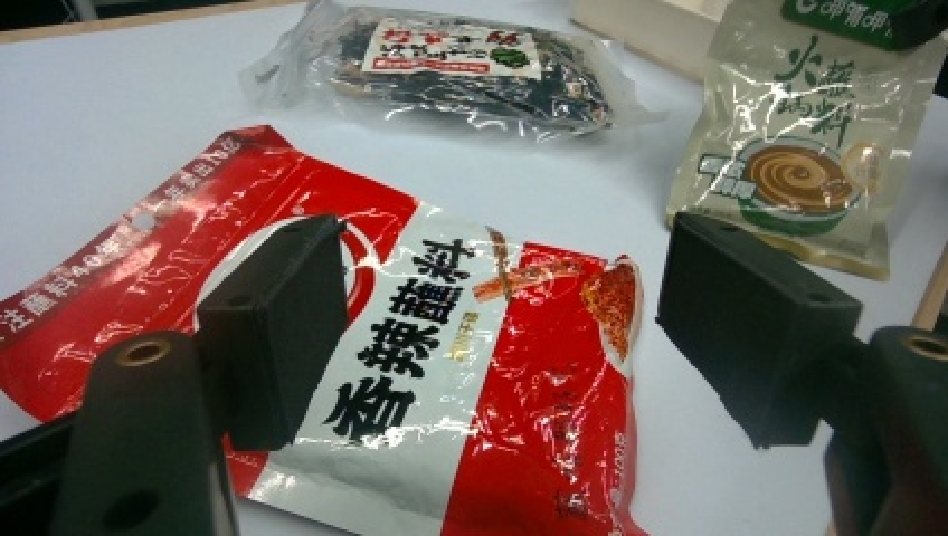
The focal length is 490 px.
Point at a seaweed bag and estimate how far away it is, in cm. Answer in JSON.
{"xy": [794, 168], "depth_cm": 27.3}
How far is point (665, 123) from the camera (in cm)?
36.5
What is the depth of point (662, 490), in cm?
16.6
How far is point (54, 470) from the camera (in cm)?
6.0
